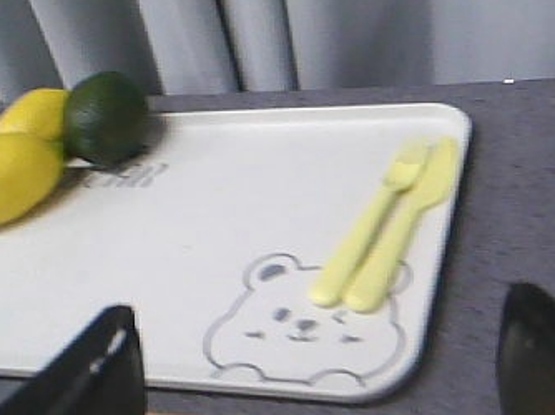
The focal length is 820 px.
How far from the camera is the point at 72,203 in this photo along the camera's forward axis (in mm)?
626

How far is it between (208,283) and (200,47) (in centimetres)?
25.3

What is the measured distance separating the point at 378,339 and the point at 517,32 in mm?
305

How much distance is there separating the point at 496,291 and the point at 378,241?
0.260 ft

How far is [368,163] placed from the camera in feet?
1.90

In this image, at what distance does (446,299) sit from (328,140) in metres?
0.19

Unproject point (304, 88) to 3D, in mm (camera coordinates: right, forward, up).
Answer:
(24, 706, 103)

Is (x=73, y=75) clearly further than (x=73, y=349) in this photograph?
Yes

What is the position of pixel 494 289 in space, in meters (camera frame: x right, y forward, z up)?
(0.122, 0.463, -0.046)

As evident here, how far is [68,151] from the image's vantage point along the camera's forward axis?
0.65m

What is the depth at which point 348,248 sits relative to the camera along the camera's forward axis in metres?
0.50

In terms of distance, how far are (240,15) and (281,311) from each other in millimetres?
288

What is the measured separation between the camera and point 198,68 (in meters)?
0.71

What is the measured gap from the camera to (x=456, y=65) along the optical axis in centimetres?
67.6

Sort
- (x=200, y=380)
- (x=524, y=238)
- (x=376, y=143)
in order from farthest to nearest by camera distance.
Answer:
(x=376, y=143) > (x=524, y=238) > (x=200, y=380)

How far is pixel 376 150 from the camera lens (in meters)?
0.59

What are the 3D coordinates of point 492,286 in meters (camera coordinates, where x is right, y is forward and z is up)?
(0.122, 0.465, -0.044)

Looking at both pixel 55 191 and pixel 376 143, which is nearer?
pixel 376 143

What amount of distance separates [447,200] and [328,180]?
93 mm

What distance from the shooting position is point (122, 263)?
55.6 cm

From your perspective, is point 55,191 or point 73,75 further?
point 73,75

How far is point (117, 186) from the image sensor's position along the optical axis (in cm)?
63.1

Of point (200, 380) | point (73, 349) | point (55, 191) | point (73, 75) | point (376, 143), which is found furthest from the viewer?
point (73, 75)
